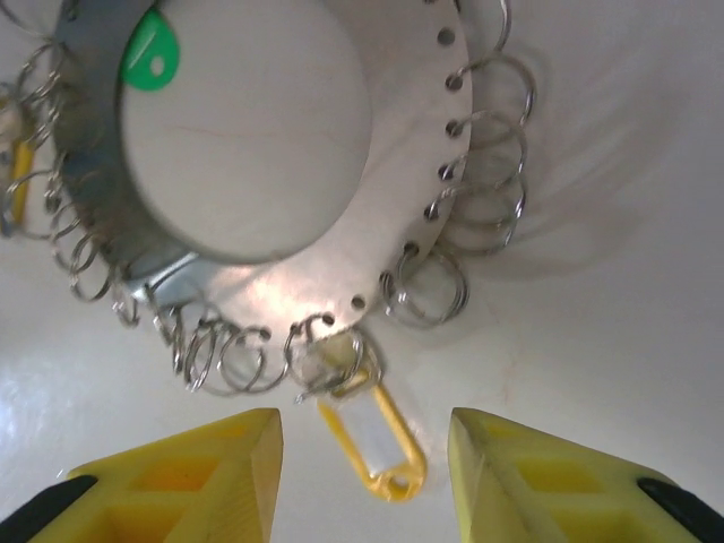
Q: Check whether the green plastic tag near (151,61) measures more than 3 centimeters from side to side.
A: no
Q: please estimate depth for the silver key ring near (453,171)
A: The camera sees the silver key ring near (453,171) at a depth of 12.3 centimeters.
